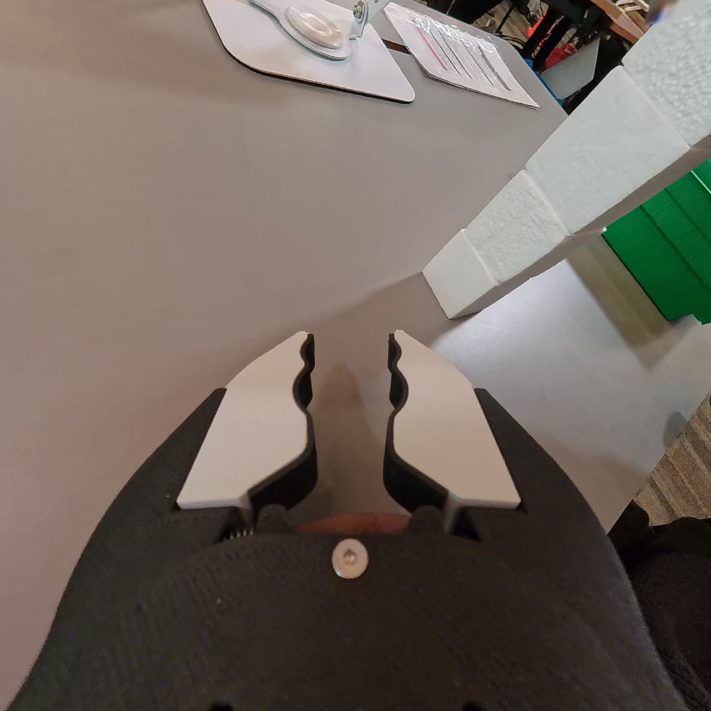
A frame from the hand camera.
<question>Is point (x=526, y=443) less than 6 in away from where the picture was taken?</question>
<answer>Yes</answer>
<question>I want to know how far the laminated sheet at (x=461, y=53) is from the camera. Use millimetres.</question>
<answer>504 mm</answer>
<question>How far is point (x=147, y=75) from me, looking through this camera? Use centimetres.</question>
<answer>21.9 cm</answer>
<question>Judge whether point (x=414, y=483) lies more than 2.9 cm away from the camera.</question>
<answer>Yes</answer>
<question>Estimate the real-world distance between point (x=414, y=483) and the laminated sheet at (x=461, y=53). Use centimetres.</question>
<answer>71.3 cm</answer>
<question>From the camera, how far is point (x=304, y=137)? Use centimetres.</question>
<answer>26.3 cm</answer>
